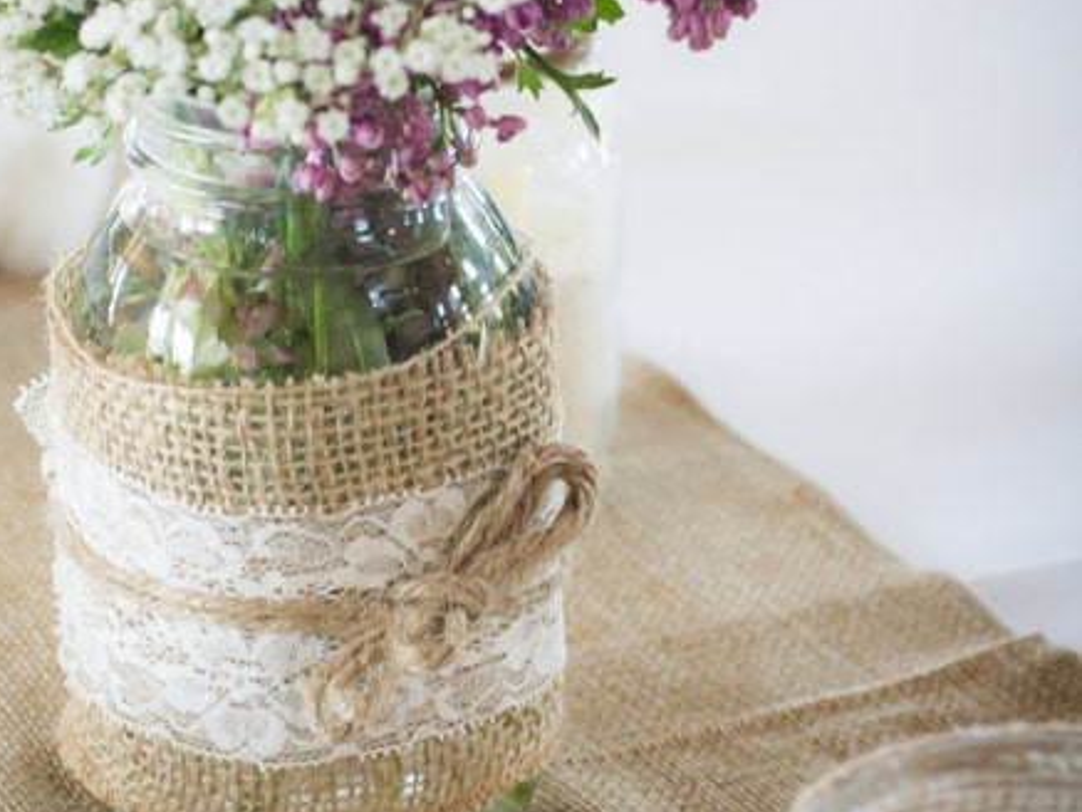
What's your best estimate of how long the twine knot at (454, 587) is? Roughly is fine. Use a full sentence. In the real world, the longest dimension of the twine knot at (454, 587) is about 7 centimeters.
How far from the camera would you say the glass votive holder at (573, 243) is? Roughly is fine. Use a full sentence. The camera sees the glass votive holder at (573, 243) at a depth of 92 centimeters.
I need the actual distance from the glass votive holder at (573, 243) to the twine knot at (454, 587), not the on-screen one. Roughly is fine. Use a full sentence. Taking depth into account, the glass votive holder at (573, 243) and the twine knot at (454, 587) are 18 centimeters apart.
